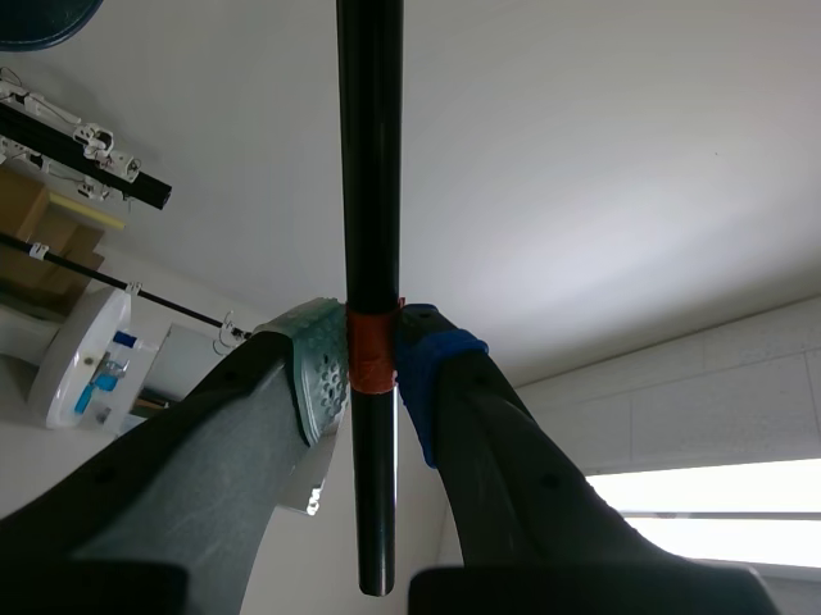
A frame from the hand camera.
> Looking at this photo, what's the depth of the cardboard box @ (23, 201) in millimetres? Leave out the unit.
1794
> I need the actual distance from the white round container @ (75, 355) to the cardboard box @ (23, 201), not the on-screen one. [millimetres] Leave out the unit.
627
